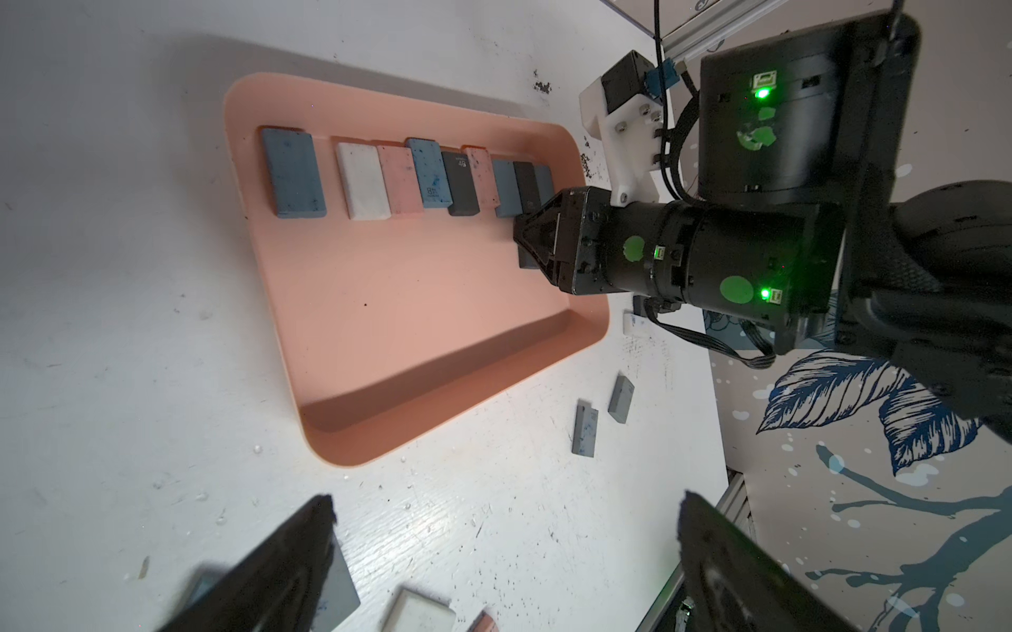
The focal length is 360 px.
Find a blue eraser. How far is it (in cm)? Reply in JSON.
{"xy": [430, 169], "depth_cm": 25.7}
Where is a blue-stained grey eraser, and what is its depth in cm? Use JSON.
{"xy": [290, 150], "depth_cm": 19.9}
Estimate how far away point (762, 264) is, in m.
0.17
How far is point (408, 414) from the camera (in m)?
0.23
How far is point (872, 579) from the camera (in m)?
0.54
